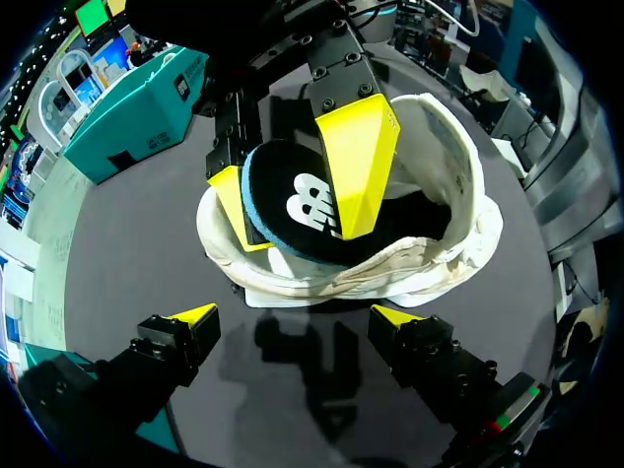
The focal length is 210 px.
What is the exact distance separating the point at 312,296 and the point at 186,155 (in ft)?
1.03

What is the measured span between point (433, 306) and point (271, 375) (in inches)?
6.90

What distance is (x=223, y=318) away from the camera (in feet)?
0.61

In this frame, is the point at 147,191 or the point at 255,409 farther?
the point at 147,191

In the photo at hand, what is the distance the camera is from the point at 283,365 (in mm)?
168

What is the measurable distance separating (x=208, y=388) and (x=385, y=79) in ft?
2.03

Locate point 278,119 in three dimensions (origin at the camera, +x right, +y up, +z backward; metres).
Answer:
(-0.053, 0.186, -0.300)

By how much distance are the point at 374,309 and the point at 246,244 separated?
0.07m

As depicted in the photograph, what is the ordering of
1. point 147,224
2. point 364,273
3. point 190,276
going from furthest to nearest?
point 147,224 > point 190,276 > point 364,273

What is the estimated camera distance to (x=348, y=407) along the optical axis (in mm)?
147

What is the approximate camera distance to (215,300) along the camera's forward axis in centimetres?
19.4

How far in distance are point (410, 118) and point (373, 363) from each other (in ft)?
0.65

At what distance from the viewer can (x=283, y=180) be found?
3.25 inches

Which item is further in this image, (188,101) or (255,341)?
(188,101)

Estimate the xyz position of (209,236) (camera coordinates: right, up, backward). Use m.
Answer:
(-0.053, -0.002, -0.099)

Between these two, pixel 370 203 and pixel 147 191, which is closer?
pixel 370 203

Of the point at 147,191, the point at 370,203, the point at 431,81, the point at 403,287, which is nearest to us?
the point at 370,203

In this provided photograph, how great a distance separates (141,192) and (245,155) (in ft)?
1.05

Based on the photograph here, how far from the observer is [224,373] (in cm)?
16.3

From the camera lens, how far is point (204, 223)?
0.10 metres

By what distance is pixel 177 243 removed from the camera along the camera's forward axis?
22.2 cm

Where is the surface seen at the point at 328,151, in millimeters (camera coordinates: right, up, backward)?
(5, 26, -62)

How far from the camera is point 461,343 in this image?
0.16 m
